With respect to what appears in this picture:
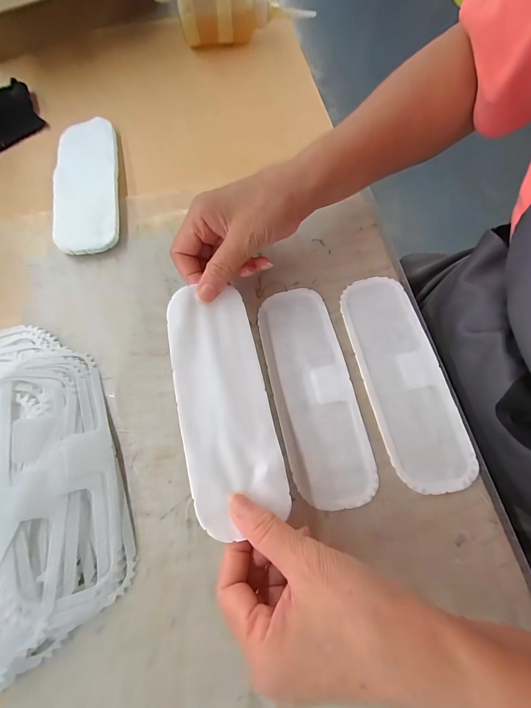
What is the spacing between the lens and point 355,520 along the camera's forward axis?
22.9cm

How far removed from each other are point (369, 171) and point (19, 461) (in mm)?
372

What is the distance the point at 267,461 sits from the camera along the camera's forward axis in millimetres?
220

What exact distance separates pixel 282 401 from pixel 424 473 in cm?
12.7

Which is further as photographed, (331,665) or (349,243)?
(349,243)

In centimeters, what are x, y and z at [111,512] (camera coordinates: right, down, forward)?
(-11.7, 12.0, 23.0)

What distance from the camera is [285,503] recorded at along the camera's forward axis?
0.694 ft

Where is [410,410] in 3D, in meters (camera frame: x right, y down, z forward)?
(0.124, 0.049, 0.260)

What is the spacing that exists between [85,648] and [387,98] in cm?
47.5

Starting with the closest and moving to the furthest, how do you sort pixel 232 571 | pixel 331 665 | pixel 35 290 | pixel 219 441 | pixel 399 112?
1. pixel 331 665
2. pixel 232 571
3. pixel 219 441
4. pixel 399 112
5. pixel 35 290

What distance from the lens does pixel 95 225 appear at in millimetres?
313

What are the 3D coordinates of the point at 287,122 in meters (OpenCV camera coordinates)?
(0.047, -0.488, 0.640)

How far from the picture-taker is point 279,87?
0.55 meters

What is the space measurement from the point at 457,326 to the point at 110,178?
392 mm

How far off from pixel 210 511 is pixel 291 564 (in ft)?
0.20

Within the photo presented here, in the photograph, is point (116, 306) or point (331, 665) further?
point (116, 306)

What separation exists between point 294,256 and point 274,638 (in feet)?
0.95

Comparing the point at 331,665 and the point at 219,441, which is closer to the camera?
the point at 331,665

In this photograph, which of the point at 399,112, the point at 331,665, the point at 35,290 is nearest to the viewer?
the point at 331,665

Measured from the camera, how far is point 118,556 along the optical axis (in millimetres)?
222

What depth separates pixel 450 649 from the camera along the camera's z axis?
0.14m

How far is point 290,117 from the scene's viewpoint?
62.7 cm

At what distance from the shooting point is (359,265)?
0.31 metres
